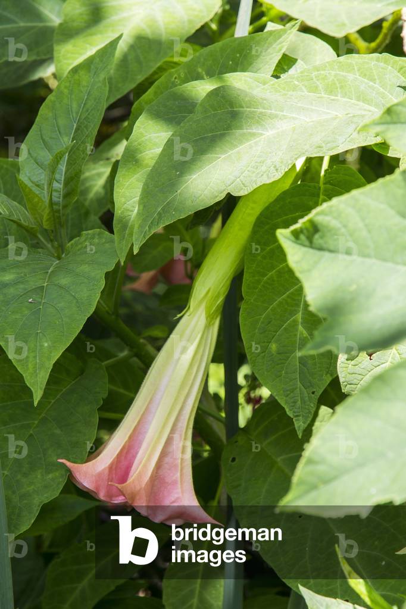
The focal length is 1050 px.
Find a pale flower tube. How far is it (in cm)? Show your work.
Pixel: (174, 392)
Opposite edges: (130, 503), (293, 167)
Size in the image = √((293 - 130)² + (503 - 167)²) = 373 px
Actual size ≈ 23.7 cm
Depth = focal length · actual size / size in the image = 1050 · 23.7 / 373 = 66.7 cm
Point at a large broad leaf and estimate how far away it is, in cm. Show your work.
Pixel: (286, 302)
Opposite edges: (291, 187), (299, 432)
Size in the image = √((299 - 291)² + (432 - 187)²) = 245 px
Actual size ≈ 15.5 cm
Depth = focal length · actual size / size in the image = 1050 · 15.5 / 245 = 66.4 cm
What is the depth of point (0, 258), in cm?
69.7
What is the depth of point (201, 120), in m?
0.612
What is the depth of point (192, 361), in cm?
67.5
